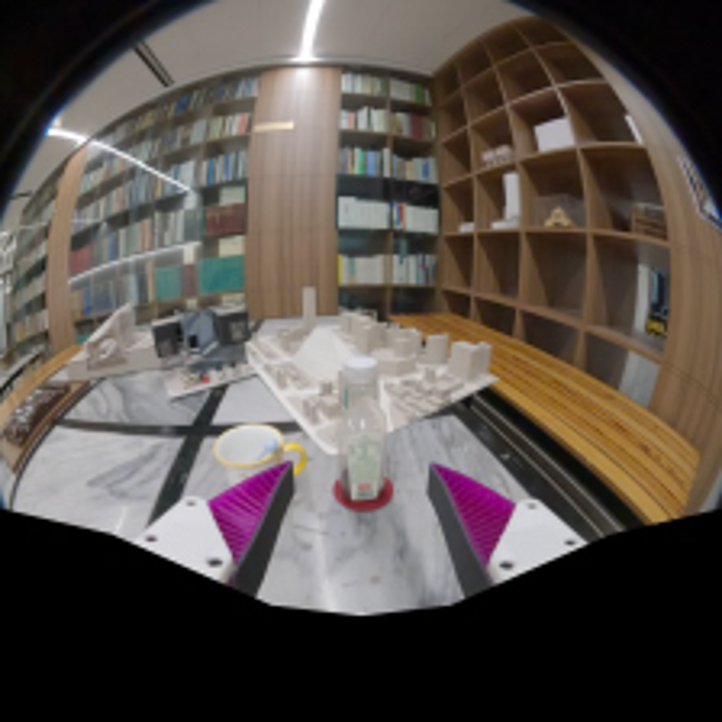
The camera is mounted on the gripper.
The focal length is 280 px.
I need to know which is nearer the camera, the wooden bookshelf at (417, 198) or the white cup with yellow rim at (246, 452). The white cup with yellow rim
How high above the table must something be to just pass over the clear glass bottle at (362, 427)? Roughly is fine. 21 cm
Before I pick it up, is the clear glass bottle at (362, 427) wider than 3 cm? Yes
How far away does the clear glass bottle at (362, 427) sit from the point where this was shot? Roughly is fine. 33 cm
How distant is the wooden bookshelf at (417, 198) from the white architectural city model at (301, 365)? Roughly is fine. 272 cm
